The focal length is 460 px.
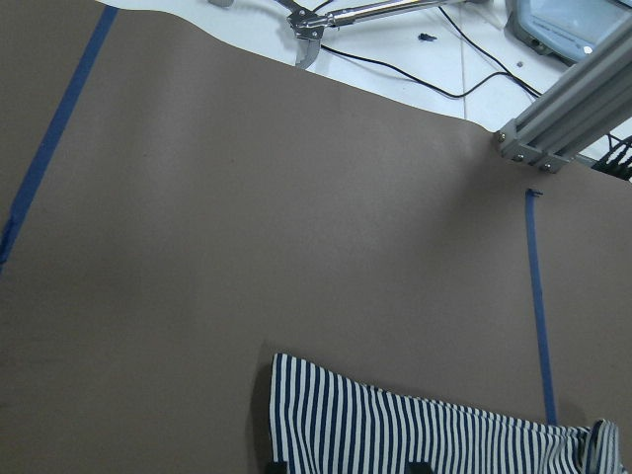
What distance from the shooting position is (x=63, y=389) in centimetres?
25.9

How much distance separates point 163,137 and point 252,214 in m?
0.088

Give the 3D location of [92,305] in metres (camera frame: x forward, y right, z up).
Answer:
(0.281, -0.137, -0.040)

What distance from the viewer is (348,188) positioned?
0.380m

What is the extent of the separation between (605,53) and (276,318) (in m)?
0.319

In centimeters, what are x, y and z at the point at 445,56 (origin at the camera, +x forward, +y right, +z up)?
(66.6, 18.8, 26.5)

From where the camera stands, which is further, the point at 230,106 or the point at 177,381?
the point at 230,106

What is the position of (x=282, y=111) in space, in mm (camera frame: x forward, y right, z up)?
(390, -28, 109)

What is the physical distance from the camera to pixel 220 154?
35.4cm

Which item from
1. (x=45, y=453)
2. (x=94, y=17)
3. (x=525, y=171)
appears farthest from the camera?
(x=525, y=171)

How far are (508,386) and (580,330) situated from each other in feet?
0.326

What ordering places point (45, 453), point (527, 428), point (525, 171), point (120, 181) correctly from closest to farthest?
point (45, 453) < point (120, 181) < point (527, 428) < point (525, 171)

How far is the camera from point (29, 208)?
29.2 centimetres

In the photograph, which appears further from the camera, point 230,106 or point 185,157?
point 230,106

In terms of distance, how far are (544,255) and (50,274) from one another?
1.303ft

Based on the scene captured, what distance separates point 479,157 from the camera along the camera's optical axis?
0.443m

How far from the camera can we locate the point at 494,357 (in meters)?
0.360

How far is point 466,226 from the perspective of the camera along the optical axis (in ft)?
1.326

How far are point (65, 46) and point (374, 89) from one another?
366mm

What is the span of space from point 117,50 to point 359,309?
276 millimetres

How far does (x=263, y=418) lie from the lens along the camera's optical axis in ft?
0.945

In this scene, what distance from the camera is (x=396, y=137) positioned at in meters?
0.419

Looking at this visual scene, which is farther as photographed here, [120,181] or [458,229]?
[458,229]
